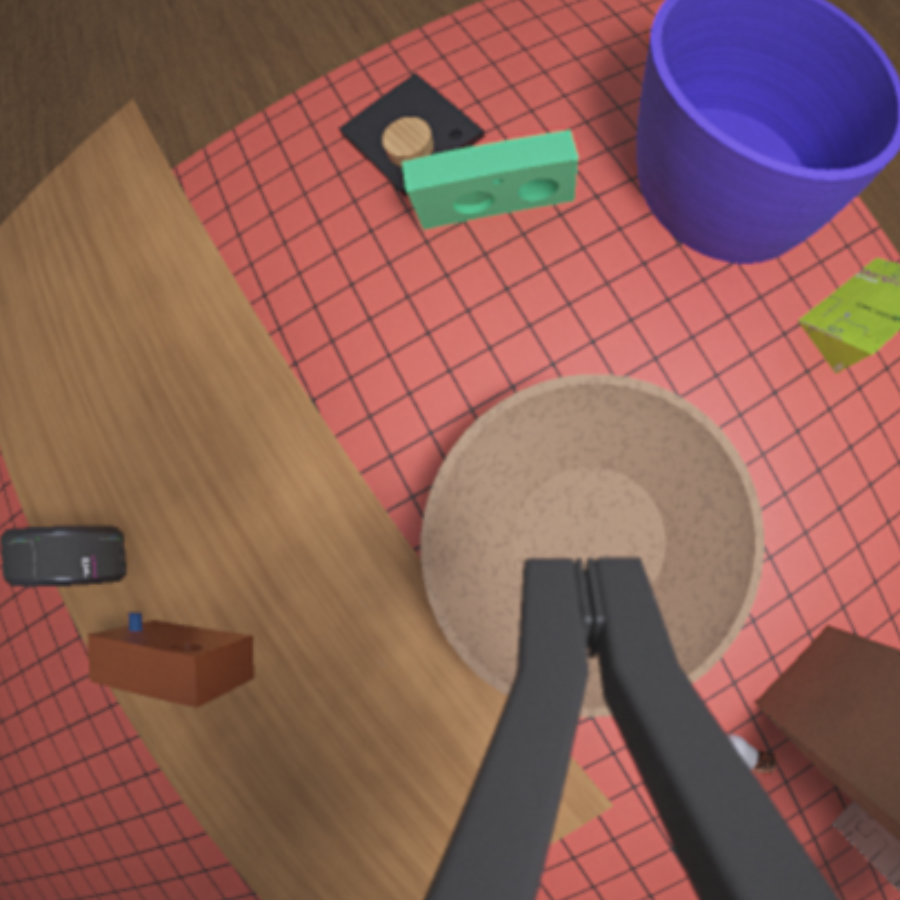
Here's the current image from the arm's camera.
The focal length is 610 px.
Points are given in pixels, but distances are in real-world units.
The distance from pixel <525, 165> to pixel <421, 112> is 4.4 inches.
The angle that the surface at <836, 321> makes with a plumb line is 40°.
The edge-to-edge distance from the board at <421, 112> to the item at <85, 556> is 11.0 inches.
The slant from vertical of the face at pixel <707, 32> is 2°.
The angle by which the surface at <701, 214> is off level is 86°.
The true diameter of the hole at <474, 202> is 1.0 inches.
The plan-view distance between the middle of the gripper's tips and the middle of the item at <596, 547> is 0.7 inches.
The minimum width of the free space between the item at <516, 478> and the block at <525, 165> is 4.8 inches.
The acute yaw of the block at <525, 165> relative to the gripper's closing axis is 11°.
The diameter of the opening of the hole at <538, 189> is 1.0 inches.
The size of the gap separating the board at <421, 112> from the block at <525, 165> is 0.4 inches.
